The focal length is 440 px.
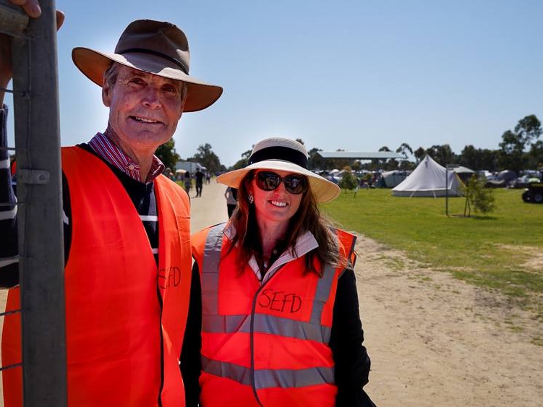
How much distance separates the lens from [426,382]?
416 cm

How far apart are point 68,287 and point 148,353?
1.37 feet

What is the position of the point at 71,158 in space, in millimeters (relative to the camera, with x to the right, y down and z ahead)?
(-756, -170, 1675)

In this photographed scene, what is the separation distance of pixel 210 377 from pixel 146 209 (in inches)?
35.9

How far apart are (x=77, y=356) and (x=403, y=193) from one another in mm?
35254

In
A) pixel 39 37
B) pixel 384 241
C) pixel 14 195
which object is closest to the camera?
pixel 39 37

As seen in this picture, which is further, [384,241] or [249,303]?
[384,241]

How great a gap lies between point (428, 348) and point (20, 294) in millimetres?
4768

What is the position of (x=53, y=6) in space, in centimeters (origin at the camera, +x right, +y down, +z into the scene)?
(-53, -48, 109)

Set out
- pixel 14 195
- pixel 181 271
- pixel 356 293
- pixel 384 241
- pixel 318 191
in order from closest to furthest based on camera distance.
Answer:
pixel 14 195 < pixel 181 271 < pixel 356 293 < pixel 318 191 < pixel 384 241

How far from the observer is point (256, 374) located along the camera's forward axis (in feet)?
6.90

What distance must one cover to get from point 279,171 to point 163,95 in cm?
78

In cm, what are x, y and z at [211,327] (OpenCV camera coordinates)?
(-30, 63, 223)

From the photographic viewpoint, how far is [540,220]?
1810 centimetres

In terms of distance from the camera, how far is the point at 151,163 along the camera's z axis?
206cm

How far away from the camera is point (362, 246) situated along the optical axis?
11.5 m

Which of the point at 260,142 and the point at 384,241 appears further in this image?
the point at 384,241

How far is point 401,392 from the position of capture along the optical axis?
397 centimetres

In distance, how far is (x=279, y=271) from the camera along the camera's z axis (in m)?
2.25

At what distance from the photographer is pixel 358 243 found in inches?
471

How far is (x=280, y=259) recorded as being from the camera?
7.46 ft

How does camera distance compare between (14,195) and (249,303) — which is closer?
(14,195)

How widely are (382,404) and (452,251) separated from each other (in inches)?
303
